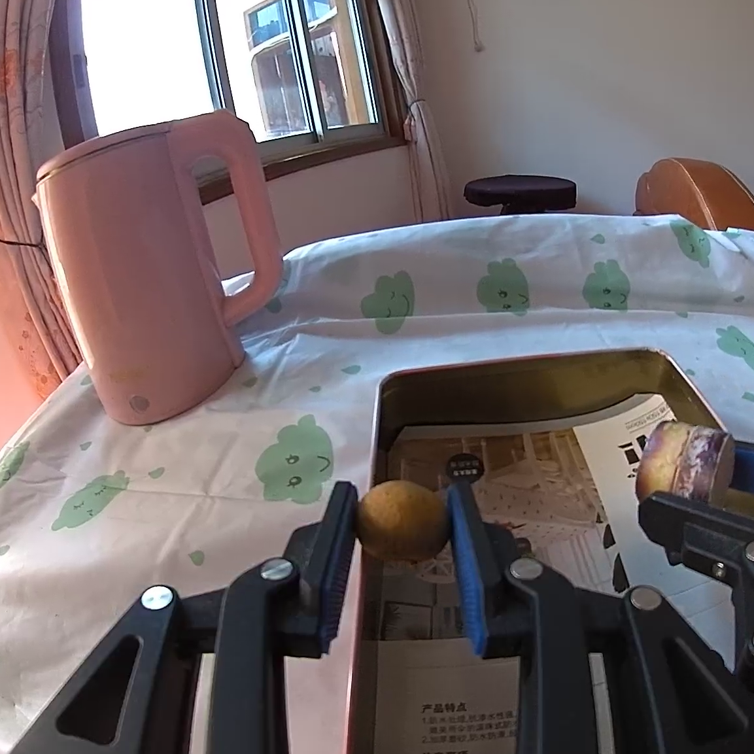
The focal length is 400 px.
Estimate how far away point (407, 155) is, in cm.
196.1
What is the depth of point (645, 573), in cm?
12.8
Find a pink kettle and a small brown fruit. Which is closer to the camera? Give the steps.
Pink kettle: at (127, 233), depth: about 20.4 cm
Small brown fruit: at (403, 522), depth: about 10.1 cm
Compare the depths: 10.1 < 20.4
Answer: small brown fruit
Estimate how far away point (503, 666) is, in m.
0.11
